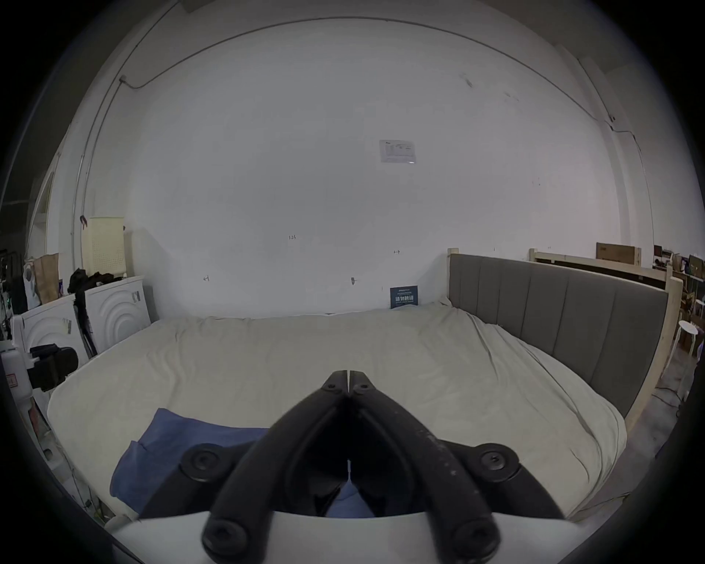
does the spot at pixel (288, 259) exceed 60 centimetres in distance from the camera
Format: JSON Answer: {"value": true}
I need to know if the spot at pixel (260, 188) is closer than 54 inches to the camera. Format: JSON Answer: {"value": true}
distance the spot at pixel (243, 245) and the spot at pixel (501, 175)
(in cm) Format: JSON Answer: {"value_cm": 185.6}
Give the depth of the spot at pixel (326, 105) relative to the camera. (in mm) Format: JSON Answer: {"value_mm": 1021}
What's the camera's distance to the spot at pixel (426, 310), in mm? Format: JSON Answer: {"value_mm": 1071}
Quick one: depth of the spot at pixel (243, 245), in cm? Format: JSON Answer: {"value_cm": 115.1}
